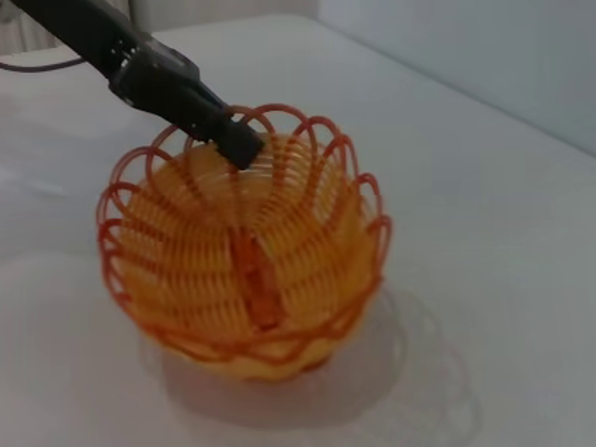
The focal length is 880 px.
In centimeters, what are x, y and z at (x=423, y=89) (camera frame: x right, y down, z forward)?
(9.7, -10.4, 69.8)

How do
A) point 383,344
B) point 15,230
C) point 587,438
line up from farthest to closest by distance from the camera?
point 15,230 → point 383,344 → point 587,438

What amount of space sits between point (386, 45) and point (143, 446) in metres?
0.51

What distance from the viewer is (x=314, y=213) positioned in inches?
16.48

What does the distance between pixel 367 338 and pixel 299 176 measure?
0.08 meters

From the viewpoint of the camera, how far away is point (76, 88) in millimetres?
705

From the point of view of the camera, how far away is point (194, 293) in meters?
0.40

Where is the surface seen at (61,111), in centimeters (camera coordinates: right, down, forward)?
(-17.7, -8.4, 65.9)

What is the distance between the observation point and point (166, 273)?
40.1 centimetres

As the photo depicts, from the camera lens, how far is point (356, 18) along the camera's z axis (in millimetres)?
805

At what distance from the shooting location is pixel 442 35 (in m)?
0.70

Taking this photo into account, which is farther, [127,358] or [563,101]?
[563,101]

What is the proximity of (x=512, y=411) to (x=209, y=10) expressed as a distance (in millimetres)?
845

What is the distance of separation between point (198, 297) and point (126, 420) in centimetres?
6.7

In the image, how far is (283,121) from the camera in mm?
636

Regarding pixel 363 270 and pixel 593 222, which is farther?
pixel 593 222

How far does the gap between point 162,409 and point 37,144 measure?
0.991ft

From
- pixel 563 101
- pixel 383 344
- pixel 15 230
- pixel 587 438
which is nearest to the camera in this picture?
pixel 587 438

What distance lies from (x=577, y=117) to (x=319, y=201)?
0.824 ft

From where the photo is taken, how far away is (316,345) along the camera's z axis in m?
0.35

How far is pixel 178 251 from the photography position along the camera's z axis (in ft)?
1.35

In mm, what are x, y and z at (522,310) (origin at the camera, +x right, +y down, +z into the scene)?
(107, 42, 429)
